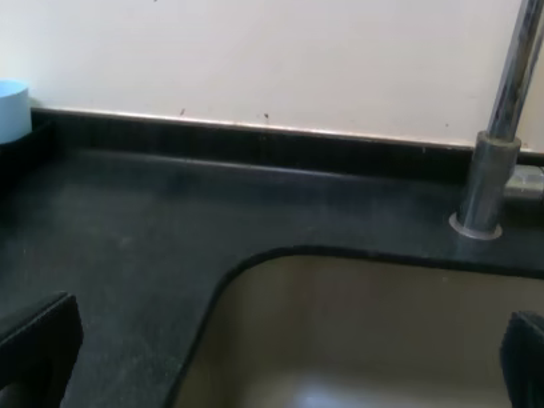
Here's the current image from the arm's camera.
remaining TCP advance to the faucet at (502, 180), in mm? 269mm.
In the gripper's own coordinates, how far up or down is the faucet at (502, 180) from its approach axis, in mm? Down 113mm.
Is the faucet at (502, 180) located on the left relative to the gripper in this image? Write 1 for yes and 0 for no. 0
